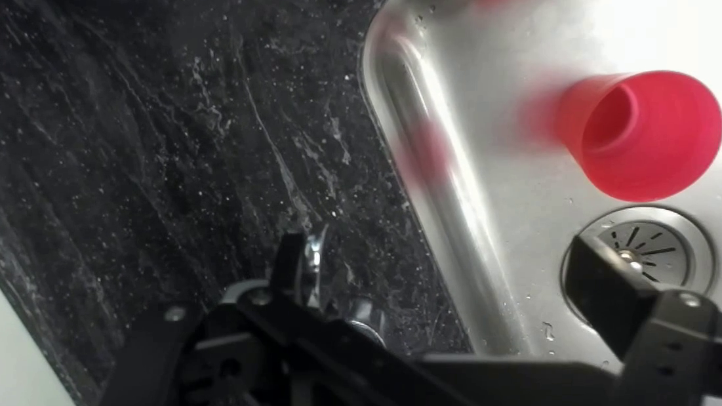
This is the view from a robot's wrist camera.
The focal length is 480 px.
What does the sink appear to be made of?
Stainless steel
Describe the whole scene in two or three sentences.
A shiny sink basin is set beside a dark, speckled countertop with pale veins. A red cup lies in the sink near a round drain. Black gripper parts show along the bottom of the view.
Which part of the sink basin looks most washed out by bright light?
The upper right
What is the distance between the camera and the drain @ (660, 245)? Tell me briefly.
Depth: 40.3 cm.
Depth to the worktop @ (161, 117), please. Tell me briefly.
Estimated at 24.9 cm.
